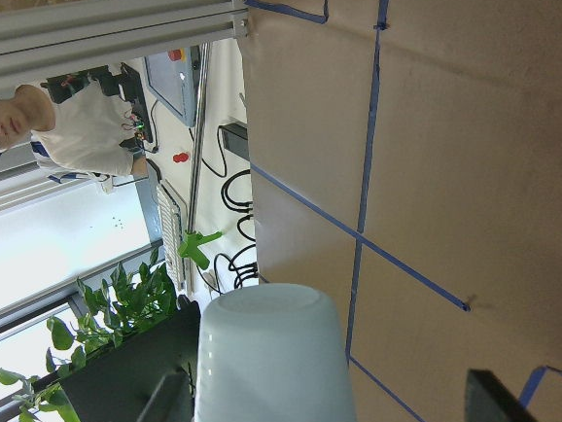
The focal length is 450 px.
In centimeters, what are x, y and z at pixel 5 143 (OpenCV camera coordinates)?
(-79.6, -19.5, 132.4)

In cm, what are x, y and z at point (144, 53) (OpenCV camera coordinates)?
(-15.0, -17.2, 50.3)

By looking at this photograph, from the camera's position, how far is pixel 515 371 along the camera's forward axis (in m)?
0.45

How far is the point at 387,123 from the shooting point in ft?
1.51

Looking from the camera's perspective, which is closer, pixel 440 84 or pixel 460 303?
pixel 440 84

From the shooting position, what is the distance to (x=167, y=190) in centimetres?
127.3

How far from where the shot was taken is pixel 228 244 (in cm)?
109.0

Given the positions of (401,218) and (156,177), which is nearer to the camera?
(401,218)

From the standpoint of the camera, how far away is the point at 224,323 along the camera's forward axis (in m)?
0.17

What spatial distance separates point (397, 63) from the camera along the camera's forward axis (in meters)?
0.42

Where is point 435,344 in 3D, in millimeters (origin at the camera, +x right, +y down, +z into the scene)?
(184, 160, 533)

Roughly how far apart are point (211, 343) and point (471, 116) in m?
0.31

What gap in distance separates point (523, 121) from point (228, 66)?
0.55 meters

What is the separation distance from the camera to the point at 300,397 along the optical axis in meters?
0.16

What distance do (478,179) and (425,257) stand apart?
121 mm

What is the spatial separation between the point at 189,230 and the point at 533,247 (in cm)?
77.3

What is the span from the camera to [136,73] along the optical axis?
1.15 metres

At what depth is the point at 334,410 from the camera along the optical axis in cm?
17.0

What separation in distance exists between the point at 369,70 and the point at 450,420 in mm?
441

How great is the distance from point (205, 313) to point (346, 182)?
0.39 meters

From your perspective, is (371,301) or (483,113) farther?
(371,301)

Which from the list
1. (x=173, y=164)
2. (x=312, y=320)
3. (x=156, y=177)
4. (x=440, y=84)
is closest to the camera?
(x=312, y=320)

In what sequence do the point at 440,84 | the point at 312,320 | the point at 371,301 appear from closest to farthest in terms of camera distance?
the point at 312,320 < the point at 440,84 < the point at 371,301
